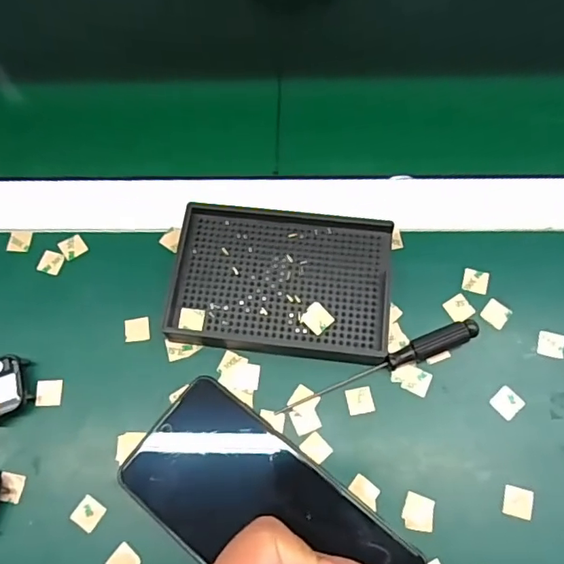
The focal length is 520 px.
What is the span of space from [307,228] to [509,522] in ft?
0.688

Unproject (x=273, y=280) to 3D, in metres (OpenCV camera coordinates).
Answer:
(-0.005, -0.001, 0.335)

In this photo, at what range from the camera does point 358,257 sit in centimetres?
34.0

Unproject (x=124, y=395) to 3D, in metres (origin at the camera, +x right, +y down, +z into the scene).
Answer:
(-0.098, 0.071, 0.327)

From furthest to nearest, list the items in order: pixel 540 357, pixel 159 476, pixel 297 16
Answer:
1. pixel 297 16
2. pixel 540 357
3. pixel 159 476

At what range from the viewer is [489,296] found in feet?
1.112

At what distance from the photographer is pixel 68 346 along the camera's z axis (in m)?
0.340

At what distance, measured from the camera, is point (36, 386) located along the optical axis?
326 mm

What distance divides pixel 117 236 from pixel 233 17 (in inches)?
26.01

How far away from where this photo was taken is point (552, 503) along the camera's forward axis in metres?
0.294

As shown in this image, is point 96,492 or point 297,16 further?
point 297,16

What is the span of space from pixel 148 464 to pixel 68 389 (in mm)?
77

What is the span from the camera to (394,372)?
323mm

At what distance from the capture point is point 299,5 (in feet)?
2.874

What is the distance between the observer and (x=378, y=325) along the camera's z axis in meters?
0.322

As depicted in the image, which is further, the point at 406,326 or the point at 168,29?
the point at 168,29

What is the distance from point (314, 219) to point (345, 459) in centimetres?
15.2

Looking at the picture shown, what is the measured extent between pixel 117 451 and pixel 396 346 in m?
0.181

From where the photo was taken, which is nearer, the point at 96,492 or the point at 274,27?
the point at 96,492

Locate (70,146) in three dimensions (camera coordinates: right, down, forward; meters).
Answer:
(-0.376, -0.241, 0.931)

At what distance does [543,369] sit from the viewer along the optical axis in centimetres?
32.1

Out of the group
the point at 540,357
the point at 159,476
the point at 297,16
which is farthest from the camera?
the point at 297,16

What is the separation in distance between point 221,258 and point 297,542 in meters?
0.185
